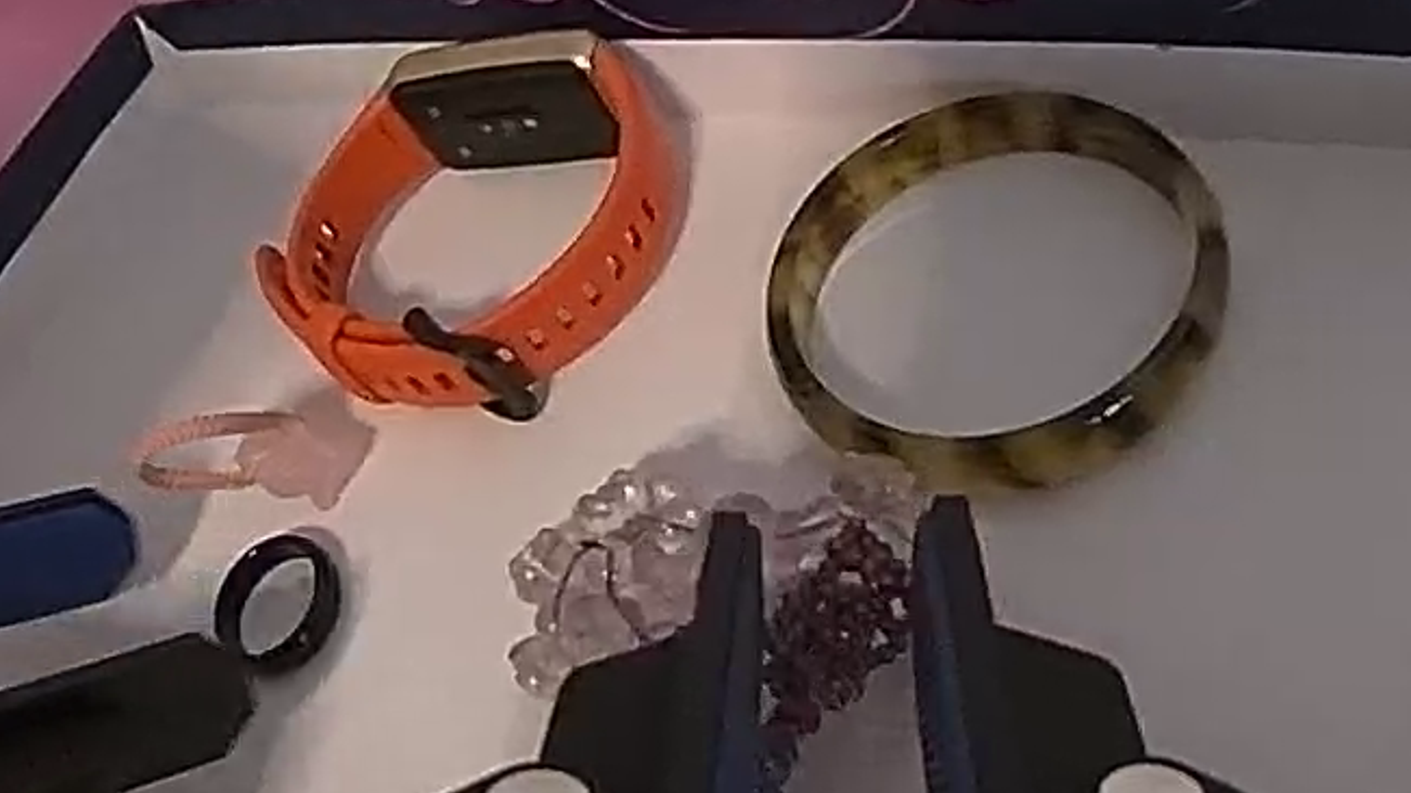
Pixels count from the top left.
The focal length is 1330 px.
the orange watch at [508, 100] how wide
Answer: I'd estimate 67 mm.
